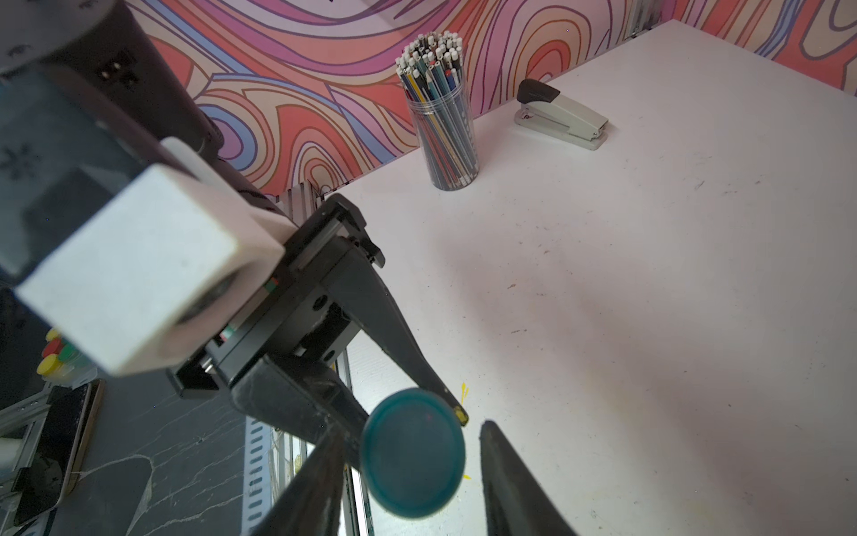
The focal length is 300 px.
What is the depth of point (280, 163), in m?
0.61
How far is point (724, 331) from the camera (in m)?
0.29
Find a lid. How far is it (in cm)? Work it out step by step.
Location: (413, 457)
Endpoints: (360, 453), (465, 453)
Size in pixels = 465 - 360 = 105 px
Actual size ~ 3.3 cm
Distance = focal length * actual size / size in pixels = 300 * 3.3 / 105 = 9.4 cm
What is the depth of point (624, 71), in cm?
50.5
